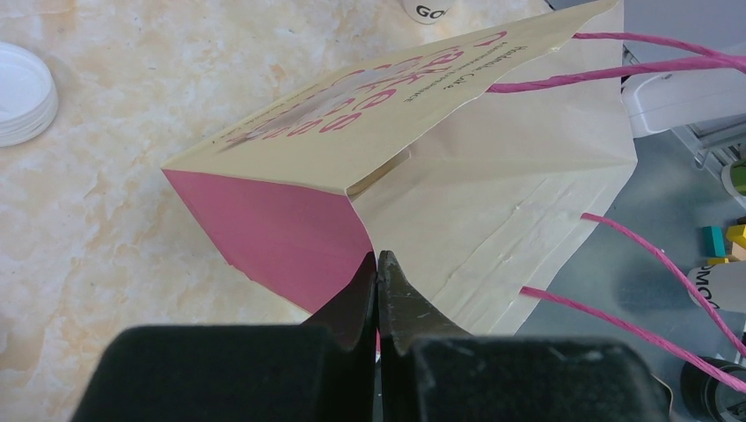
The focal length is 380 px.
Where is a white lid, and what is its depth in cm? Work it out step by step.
Pixel: (26, 83)
Endpoints: (28, 52), (28, 139)
Size in pixels = 139 - 52 = 87 px
Physical size ≈ 7.5 cm
Depth = focal length · physical size / size in pixels = 380 · 7.5 / 87 = 32.8 cm
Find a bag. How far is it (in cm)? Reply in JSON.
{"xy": [428, 169], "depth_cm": 35.7}
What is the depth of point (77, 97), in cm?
35.7
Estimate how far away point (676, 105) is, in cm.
35.1
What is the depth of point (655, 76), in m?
0.352
